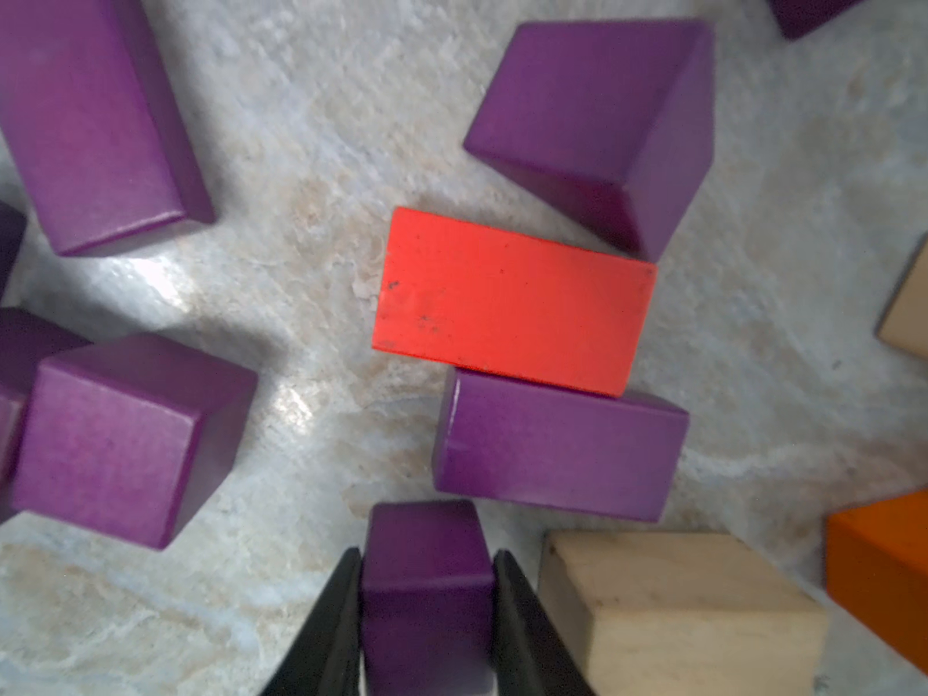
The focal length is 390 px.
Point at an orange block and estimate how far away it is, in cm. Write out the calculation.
Location: (491, 300)
Endpoints: (383, 277), (639, 332)
Size in the image = √((639 - 383)² + (332 - 277)²) = 262 px
Actual size ≈ 5.8 cm
Distance = focal length · actual size / size in the image = 390 · 5.8 / 262 = 8.6 cm
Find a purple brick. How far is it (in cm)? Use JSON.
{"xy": [592, 124], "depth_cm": 7.5}
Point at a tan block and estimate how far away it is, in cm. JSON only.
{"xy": [673, 612], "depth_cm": 8.9}
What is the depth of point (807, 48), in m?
0.093
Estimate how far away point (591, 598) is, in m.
0.093
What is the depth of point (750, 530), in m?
0.119
